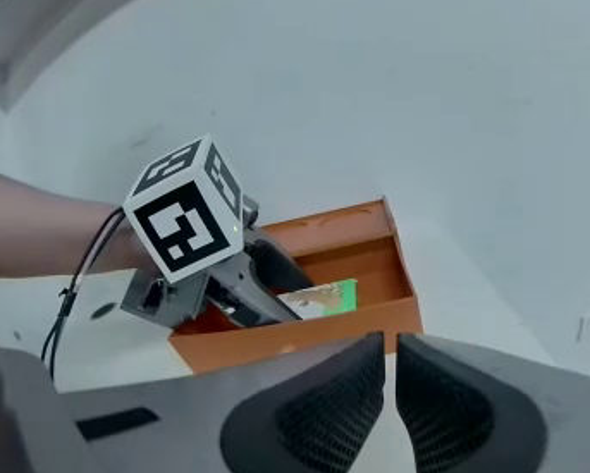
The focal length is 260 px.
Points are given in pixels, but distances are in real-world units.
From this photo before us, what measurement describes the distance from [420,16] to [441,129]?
0.672ft

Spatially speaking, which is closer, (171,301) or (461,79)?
(171,301)

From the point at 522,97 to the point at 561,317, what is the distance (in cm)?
54.4

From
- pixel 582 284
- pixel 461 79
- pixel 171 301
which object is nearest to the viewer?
pixel 171 301

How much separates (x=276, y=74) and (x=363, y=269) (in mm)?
345

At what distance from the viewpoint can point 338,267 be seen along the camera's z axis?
0.334 metres

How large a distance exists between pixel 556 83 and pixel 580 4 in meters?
0.214

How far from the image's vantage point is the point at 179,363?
334 mm

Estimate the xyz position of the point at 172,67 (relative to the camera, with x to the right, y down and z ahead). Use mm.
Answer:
(-251, -301, 444)

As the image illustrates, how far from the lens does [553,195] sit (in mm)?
333

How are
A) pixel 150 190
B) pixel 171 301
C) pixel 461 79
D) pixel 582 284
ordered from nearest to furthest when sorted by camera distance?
pixel 150 190 < pixel 171 301 < pixel 461 79 < pixel 582 284

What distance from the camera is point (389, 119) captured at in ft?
1.236

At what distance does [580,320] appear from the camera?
1.309ft

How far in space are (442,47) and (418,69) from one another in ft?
0.201

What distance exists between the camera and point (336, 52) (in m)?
0.363

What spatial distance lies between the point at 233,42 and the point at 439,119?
1.273ft

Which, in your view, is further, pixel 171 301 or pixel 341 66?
pixel 341 66

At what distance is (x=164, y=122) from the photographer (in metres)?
0.482

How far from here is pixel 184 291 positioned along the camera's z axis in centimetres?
22.7

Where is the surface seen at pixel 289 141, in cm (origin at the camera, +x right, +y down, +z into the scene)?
(-1.4, -15.8, 43.1)

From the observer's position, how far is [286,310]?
0.249 m

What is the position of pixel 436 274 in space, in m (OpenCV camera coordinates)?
(0.183, 0.056, 0.311)

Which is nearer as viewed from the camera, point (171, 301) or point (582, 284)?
point (171, 301)
